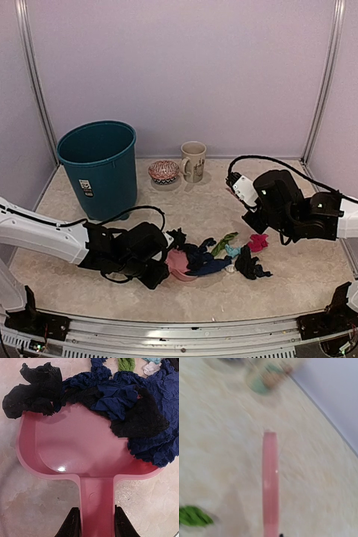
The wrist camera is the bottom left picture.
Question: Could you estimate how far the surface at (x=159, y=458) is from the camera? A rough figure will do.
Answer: 91 millimeters

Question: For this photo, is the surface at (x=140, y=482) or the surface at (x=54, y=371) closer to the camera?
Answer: The surface at (x=54, y=371)

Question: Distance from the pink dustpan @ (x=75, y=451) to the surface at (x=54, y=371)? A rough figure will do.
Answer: 79 millimeters

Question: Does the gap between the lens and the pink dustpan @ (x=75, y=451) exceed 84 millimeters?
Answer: Yes

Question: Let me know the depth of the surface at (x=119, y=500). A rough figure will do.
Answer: 134 millimeters

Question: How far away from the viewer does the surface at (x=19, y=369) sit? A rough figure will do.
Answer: 150 millimeters

